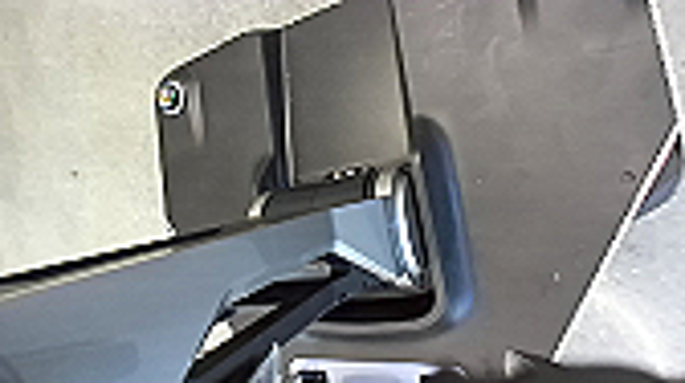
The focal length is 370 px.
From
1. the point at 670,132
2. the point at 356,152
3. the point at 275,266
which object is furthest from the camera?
the point at 356,152

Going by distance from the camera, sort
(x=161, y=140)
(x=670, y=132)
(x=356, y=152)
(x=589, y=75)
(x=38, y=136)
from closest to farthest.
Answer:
(x=670, y=132) → (x=589, y=75) → (x=356, y=152) → (x=161, y=140) → (x=38, y=136)

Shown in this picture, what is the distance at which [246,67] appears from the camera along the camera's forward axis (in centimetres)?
52.5

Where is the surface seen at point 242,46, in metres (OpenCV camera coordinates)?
(-0.142, -0.208, 0.529)

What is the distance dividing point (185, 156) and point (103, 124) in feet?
2.15

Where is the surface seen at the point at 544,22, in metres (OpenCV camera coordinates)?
(0.197, -0.164, 0.356)

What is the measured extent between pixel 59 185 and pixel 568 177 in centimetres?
138.6

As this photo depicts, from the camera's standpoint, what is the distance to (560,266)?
34.2 centimetres

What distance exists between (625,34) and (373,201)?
0.27 m

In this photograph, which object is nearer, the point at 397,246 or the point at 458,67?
the point at 397,246

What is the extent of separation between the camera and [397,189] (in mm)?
340

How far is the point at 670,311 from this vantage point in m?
0.55

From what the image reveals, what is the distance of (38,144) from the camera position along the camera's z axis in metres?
1.19

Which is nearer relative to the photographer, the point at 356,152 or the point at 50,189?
the point at 356,152

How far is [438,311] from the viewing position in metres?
0.36

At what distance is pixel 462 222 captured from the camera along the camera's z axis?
374 mm

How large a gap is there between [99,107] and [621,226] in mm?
1214

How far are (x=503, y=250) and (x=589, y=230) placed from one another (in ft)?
0.25

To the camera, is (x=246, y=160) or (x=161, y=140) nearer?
(x=246, y=160)

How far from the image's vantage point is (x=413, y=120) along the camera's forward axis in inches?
15.92

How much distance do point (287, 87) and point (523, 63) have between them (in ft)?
1.02

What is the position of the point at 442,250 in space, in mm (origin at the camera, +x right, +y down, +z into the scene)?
(100, 59, 366)

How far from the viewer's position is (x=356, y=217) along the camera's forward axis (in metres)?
0.29
